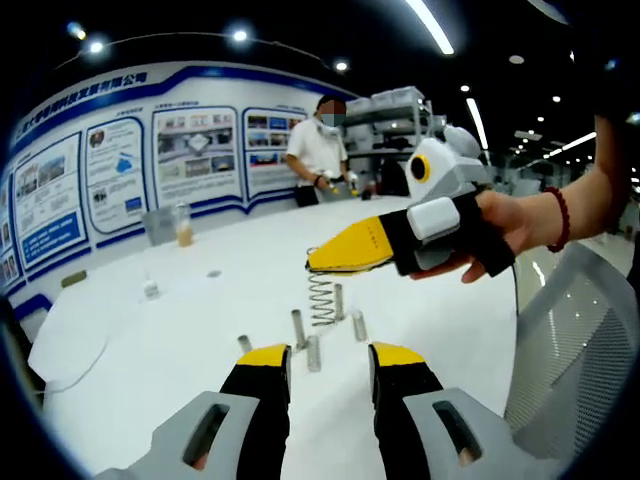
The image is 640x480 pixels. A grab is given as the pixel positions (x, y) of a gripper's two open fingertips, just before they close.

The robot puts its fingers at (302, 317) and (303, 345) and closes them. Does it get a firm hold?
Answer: Yes

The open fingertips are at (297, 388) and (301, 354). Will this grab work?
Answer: No

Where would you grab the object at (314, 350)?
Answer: [[285, 343], [320, 326]]

